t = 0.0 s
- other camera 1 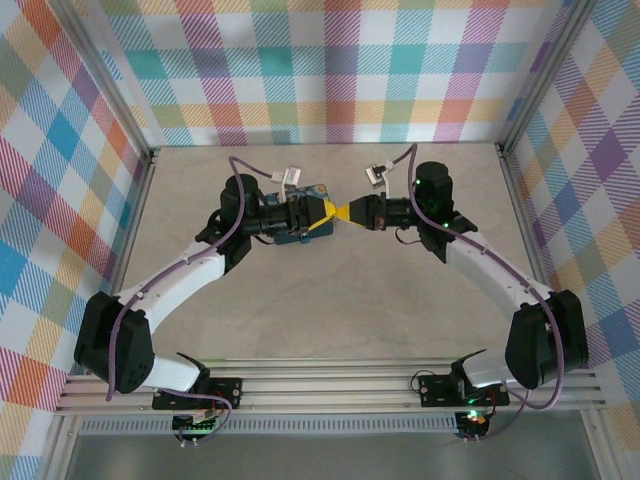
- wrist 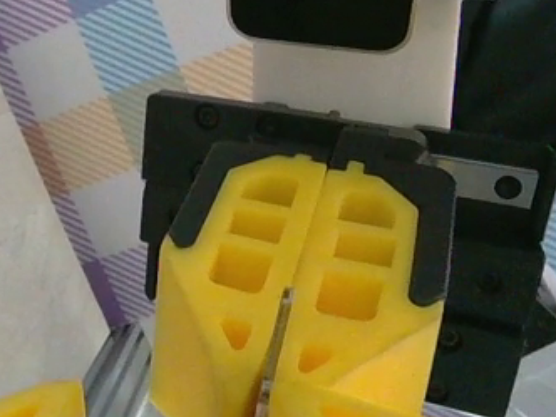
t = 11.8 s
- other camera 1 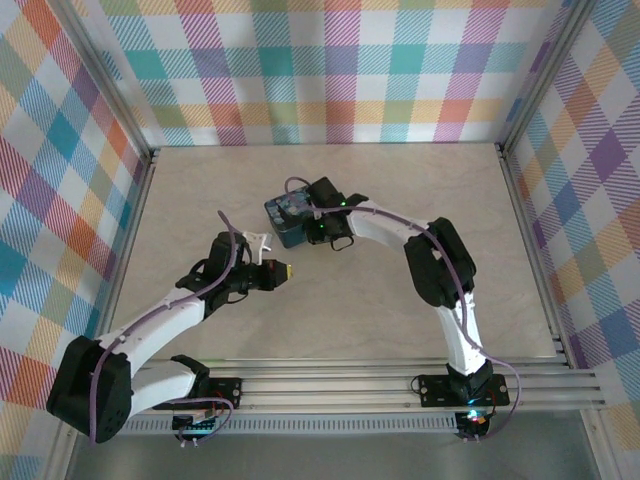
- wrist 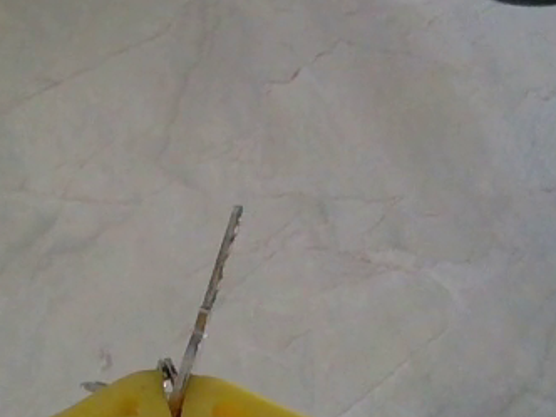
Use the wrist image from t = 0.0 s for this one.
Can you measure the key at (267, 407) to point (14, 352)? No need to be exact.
Straight line: 0.49 metres.
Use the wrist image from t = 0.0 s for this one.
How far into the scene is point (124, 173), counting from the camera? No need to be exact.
Close to 0.73 metres.
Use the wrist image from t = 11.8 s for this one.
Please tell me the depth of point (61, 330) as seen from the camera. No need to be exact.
I'd estimate 0.20 metres.
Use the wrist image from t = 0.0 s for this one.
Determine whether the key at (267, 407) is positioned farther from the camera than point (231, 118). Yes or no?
No.
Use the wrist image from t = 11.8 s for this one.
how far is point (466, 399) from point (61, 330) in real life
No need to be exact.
My estimate is 0.23 metres.
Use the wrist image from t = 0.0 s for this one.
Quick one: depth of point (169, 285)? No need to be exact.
About 0.12 metres from the camera.
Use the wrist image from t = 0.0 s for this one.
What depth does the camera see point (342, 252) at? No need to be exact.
Roughly 0.13 metres from the viewpoint.
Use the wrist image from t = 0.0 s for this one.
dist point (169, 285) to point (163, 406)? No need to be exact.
They're about 0.02 metres apart.
